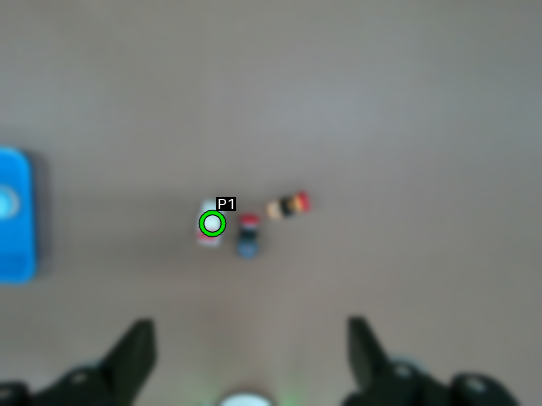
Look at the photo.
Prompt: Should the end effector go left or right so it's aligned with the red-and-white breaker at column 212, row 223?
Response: left

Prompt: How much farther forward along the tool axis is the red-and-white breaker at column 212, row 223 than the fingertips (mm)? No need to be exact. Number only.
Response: 423

